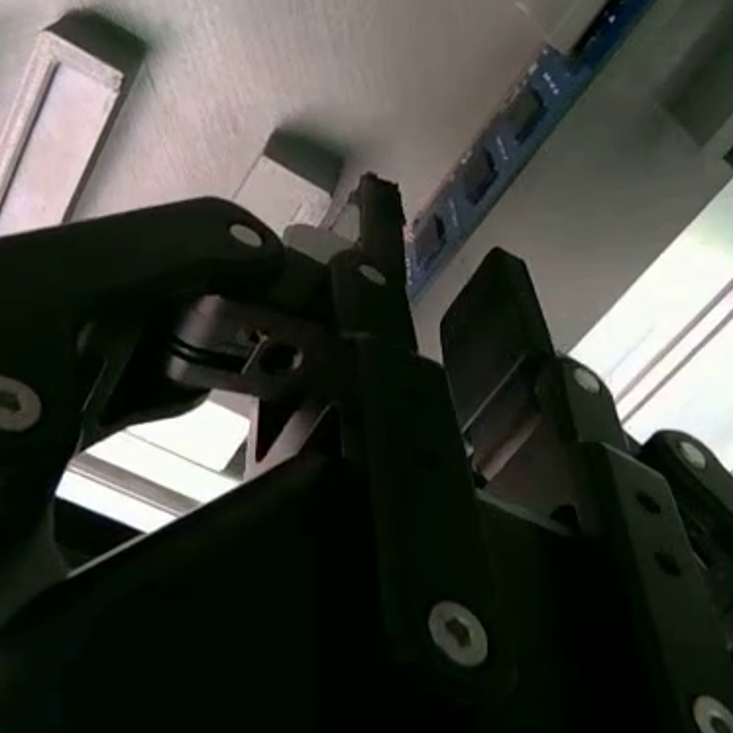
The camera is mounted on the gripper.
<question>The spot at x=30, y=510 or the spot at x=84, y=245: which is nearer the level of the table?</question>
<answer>The spot at x=84, y=245.</answer>
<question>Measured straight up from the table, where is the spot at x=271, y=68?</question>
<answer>~0 cm.</answer>
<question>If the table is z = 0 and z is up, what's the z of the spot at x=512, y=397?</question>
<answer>~6 cm.</answer>
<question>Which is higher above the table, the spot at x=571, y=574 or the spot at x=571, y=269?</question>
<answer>The spot at x=571, y=574.</answer>
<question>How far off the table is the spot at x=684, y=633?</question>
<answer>~11 cm.</answer>
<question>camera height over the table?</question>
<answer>~16 cm.</answer>
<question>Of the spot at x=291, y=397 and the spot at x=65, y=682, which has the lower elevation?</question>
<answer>The spot at x=291, y=397.</answer>
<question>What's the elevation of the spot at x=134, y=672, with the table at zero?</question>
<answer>~13 cm.</answer>
